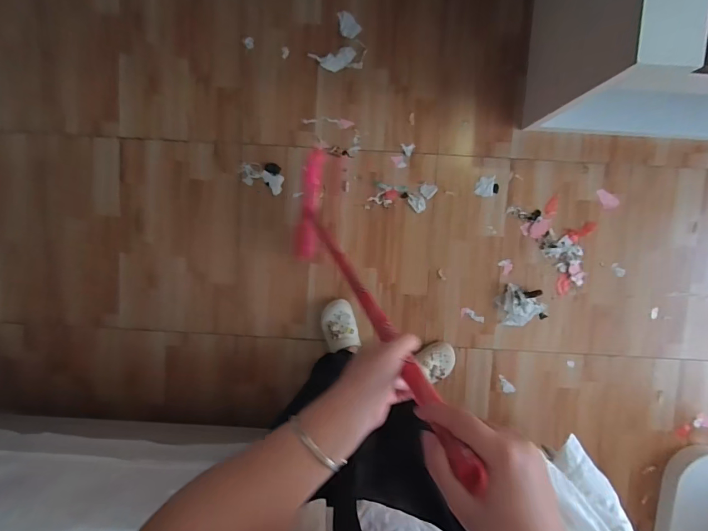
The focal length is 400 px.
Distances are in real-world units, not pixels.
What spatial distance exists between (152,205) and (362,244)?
0.64 m

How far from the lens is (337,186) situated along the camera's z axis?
118.6 centimetres

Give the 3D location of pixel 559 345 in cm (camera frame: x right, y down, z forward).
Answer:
(64.9, 25.2, 124.7)

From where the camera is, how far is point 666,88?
42.54 inches

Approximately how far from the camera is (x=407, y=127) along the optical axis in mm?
1173

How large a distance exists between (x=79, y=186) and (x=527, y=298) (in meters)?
1.39

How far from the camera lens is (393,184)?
3.914ft

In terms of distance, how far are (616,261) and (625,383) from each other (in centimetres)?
39.3

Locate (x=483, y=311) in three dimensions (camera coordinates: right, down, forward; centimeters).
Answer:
(40.6, 14.4, 124.0)

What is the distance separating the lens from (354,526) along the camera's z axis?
0.36 m

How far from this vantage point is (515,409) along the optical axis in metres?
1.26

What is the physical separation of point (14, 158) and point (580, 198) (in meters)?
1.68

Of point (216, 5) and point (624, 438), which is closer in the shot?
point (216, 5)

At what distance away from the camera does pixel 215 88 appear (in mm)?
1151

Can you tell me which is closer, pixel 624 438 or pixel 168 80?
pixel 168 80

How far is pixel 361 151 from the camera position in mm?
1182

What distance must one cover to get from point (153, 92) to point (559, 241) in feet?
4.20

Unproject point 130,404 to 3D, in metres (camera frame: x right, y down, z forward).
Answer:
(-0.687, 0.429, 1.214)

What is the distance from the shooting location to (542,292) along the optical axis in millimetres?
1223

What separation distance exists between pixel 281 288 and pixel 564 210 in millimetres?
896
